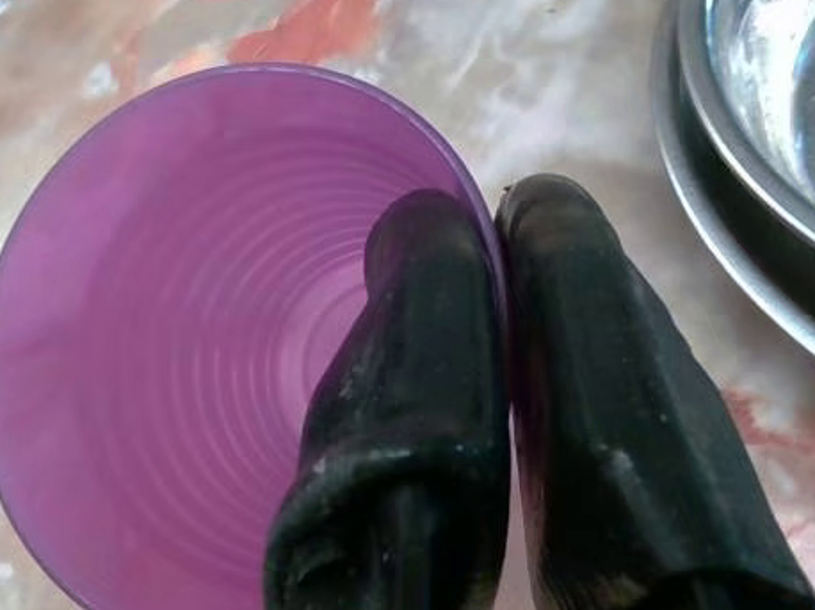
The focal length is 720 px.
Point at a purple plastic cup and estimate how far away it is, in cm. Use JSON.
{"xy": [177, 290], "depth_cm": 13.5}
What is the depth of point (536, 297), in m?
0.07
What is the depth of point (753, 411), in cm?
15.5
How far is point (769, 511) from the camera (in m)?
0.06
